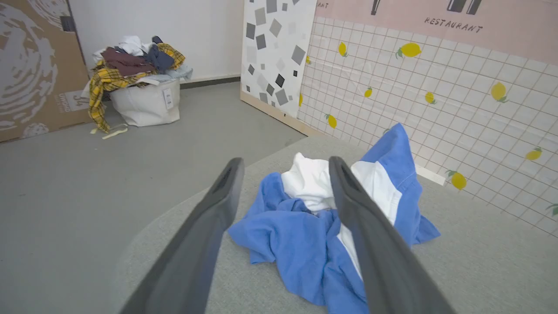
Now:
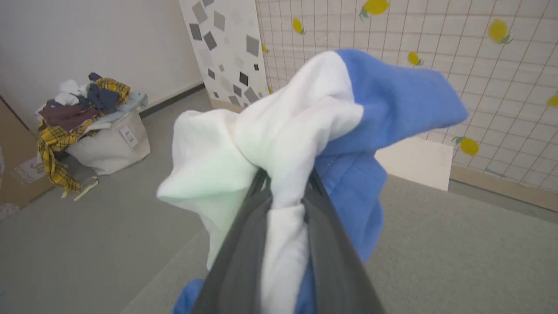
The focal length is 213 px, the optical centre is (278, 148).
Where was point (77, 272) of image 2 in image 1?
[97, 195]
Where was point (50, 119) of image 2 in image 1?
[111, 62]
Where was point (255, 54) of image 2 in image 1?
[298, 62]
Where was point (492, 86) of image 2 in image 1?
[486, 133]
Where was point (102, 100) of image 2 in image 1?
[159, 60]
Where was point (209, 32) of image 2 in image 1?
[263, 34]
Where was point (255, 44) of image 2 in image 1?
[301, 54]
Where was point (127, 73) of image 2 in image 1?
[177, 48]
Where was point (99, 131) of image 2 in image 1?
[148, 85]
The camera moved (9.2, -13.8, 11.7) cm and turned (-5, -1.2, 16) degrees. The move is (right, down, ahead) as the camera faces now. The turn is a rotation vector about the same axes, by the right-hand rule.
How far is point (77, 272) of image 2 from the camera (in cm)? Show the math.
In image 1: (97, 195)
Lens distortion: too large to triangulate
Estimated depth ≈ 67.7 cm
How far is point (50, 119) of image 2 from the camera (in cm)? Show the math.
In image 1: (111, 62)
Lens distortion: too large to triangulate
Estimated depth ≈ 83.3 cm
